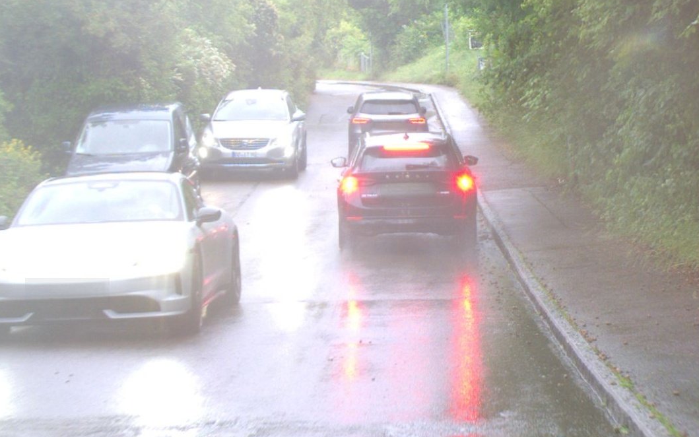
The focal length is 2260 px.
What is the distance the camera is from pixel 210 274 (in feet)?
63.4

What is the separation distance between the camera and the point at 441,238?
27.5m

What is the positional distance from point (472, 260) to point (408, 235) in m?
1.15

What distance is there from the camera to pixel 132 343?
19.1 meters

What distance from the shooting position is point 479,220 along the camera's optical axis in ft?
89.9

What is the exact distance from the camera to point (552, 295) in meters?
22.0

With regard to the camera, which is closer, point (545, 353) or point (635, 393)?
point (635, 393)

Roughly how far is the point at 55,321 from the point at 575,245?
31.4 feet

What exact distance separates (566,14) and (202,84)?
2092 centimetres

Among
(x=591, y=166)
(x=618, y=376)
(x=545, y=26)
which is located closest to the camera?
(x=618, y=376)

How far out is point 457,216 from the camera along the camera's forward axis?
89.5 feet

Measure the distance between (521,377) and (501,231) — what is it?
41.1 ft

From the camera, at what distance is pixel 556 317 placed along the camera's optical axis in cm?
2035

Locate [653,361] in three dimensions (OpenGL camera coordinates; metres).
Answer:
(2.11, -0.98, -15.62)

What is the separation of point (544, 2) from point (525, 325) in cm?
1128

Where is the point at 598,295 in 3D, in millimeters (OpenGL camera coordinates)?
(2324, -711, -21083)

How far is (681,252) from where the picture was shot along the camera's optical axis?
984 inches

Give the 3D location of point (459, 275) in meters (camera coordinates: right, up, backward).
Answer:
(1.22, -0.63, -25.16)

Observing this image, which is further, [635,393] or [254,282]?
[254,282]

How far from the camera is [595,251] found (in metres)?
26.4

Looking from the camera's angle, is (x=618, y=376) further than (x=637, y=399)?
Yes

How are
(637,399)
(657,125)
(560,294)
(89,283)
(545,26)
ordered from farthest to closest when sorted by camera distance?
(545,26), (657,125), (560,294), (89,283), (637,399)

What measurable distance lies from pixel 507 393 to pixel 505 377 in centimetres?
87
